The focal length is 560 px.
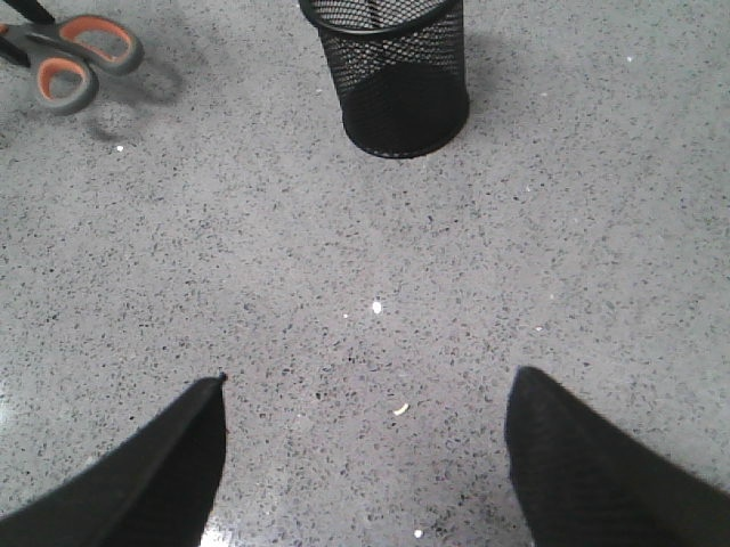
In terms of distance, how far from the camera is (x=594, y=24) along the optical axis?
0.38 meters

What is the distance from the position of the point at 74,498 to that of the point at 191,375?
233mm

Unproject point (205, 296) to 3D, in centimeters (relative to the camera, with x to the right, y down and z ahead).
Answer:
(-9.3, 2.0, 31.9)

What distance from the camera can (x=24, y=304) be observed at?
0.34 meters

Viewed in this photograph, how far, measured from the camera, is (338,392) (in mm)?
278

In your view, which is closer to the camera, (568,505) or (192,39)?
(568,505)

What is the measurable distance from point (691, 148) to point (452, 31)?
0.15 metres

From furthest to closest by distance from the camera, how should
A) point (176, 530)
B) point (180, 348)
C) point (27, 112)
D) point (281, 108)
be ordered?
point (27, 112)
point (281, 108)
point (180, 348)
point (176, 530)

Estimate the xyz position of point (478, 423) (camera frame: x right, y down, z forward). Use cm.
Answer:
(5.1, 7.5, 26.0)

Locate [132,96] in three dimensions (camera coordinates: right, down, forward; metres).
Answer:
(-0.175, -0.122, 0.417)

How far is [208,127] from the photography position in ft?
1.27

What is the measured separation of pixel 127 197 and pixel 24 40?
0.434 ft

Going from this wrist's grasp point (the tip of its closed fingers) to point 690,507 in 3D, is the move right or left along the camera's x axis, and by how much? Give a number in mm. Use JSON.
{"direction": "right", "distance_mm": 37}

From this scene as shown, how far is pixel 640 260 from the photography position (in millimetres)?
287

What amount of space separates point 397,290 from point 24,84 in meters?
0.36

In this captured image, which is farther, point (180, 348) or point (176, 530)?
point (180, 348)

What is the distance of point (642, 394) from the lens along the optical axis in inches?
10.03

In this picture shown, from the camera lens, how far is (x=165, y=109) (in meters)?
0.40

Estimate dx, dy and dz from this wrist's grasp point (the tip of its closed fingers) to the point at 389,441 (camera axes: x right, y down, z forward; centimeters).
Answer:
(0.9, 5.3, 14.6)

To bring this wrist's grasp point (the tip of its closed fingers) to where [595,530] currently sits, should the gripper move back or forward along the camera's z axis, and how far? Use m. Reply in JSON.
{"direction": "back", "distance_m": 0.040}

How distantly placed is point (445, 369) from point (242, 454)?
0.11m

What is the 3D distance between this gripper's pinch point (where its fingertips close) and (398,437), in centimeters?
15.5

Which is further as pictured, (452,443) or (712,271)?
(712,271)

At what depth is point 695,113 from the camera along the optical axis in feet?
1.07

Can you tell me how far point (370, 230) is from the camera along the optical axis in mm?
324

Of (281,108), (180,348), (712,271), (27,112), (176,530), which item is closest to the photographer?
(176,530)

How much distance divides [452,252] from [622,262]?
0.09 metres
